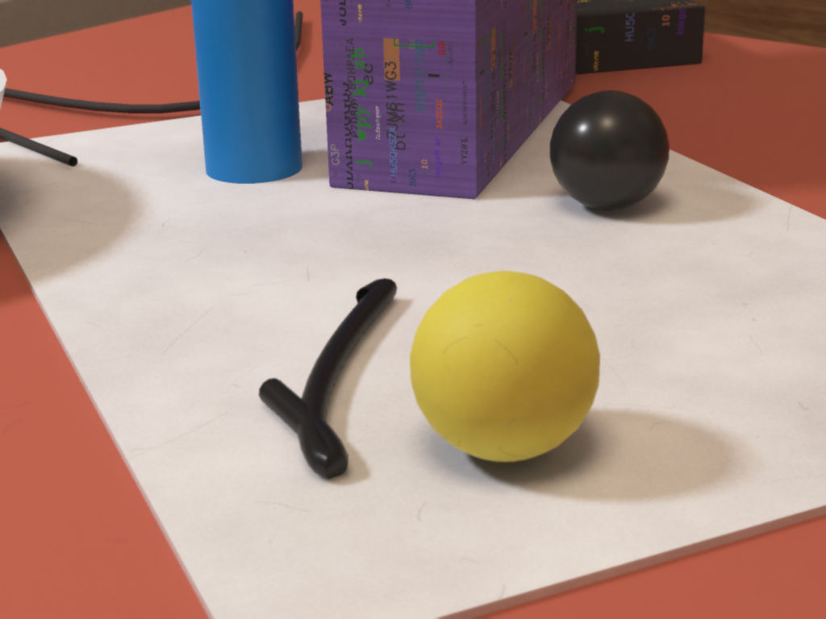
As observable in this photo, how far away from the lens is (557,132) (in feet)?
1.525

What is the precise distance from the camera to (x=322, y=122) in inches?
23.08

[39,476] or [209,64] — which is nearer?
[39,476]

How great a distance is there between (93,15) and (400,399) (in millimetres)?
5189

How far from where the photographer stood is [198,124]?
0.587 metres

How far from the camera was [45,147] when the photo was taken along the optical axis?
0.547 m

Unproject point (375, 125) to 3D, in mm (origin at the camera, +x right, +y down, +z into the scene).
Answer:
(-13, -64, 490)

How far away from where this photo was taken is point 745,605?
10.69 inches

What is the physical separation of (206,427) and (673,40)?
15.79 inches

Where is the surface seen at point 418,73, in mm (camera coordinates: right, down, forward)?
(2, -80, 478)

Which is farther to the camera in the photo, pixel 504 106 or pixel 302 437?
pixel 504 106

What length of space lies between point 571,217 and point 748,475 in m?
0.174

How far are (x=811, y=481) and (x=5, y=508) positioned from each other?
17.8 centimetres

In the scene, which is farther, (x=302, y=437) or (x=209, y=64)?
(x=209, y=64)

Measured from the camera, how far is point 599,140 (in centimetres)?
45.3

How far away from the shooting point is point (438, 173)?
0.490 m

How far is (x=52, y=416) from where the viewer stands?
351 millimetres
